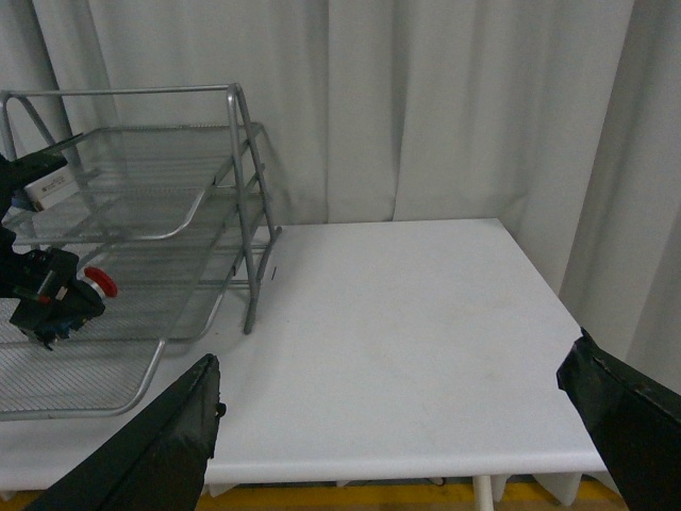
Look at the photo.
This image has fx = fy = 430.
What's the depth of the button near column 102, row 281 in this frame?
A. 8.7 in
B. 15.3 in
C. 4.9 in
B.

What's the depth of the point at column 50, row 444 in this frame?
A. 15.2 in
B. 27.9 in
A.

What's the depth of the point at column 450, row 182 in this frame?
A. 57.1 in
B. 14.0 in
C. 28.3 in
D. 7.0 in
C.

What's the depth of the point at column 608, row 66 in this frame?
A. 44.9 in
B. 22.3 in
B.

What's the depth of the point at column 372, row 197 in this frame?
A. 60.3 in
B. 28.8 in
B.

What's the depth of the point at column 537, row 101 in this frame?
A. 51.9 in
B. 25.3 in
B.

